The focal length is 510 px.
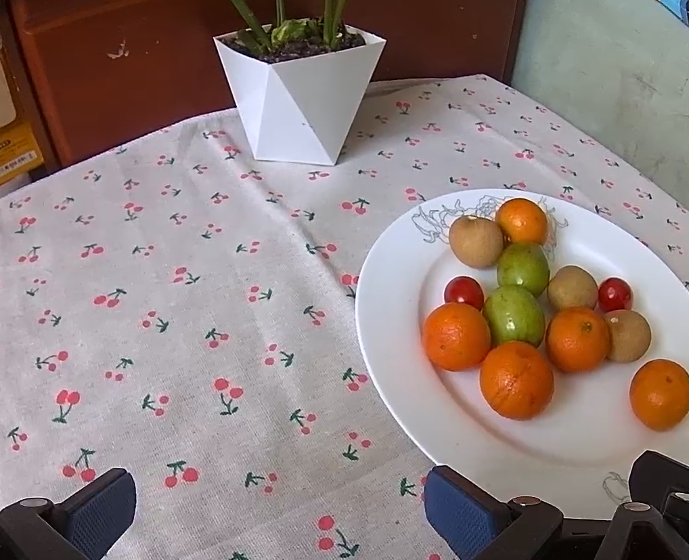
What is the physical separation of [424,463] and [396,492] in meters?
0.017

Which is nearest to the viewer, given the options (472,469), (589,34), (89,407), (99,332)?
(472,469)

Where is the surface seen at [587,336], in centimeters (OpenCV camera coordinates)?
(10.9, 2.2, 20.8)

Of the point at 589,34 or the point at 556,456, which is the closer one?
the point at 556,456

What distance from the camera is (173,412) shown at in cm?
20.2

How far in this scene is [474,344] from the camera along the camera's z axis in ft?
0.678

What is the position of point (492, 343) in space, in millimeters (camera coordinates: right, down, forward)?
(67, 27, 220)

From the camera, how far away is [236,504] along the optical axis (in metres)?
0.176

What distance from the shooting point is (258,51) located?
0.945 ft

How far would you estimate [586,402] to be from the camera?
0.694ft

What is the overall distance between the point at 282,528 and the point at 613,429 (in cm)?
15.3

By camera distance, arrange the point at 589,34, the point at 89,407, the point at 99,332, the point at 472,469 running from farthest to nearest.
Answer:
the point at 589,34, the point at 99,332, the point at 89,407, the point at 472,469

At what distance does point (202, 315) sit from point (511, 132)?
290 mm

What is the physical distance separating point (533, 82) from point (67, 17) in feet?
1.432

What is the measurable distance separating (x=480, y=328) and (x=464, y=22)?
13.43 inches

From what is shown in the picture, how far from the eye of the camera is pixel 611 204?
1.075 feet

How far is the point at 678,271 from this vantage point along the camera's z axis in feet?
0.929

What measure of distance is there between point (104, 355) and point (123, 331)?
0.62 inches

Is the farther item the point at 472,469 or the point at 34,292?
the point at 34,292

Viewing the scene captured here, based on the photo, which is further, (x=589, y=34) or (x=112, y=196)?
(x=589, y=34)

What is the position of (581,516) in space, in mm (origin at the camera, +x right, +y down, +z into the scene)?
(95, 87, 166)

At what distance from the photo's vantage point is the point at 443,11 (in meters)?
0.402

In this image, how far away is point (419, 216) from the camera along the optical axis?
10.95 inches
